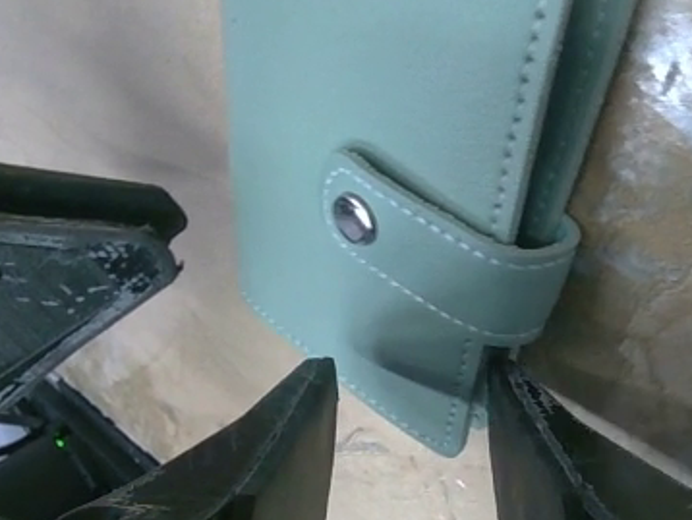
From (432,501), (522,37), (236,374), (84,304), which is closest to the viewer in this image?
(522,37)

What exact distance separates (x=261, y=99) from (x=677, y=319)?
0.084 m

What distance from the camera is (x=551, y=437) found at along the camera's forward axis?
98mm

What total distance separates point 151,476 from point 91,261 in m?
0.085

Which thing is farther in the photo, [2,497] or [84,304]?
[2,497]

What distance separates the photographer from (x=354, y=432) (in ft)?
0.716

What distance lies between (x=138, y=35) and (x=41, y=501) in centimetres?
30.8

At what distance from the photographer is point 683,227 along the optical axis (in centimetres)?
11.0

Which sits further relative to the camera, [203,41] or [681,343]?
[203,41]

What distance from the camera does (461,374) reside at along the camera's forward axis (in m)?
0.137

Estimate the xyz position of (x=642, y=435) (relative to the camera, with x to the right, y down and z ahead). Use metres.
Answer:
(0.054, 0.032, 0.134)

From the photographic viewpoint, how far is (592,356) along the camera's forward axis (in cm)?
13.5

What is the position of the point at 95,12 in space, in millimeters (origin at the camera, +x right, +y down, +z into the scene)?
(-70, -69, 221)

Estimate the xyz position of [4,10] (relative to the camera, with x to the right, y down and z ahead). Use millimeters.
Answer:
(-116, -85, 272)

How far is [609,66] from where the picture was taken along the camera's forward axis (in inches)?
4.06

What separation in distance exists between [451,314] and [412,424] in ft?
0.122

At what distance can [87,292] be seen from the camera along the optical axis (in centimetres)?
16.6

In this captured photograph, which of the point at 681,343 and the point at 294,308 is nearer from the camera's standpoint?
the point at 681,343

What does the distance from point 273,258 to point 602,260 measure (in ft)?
0.239

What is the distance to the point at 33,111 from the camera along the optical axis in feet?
0.965

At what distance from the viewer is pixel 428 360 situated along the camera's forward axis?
14.1 cm

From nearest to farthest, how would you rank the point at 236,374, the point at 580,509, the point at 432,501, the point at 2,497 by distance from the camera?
the point at 580,509, the point at 432,501, the point at 236,374, the point at 2,497

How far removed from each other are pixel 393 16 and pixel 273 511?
0.228 feet
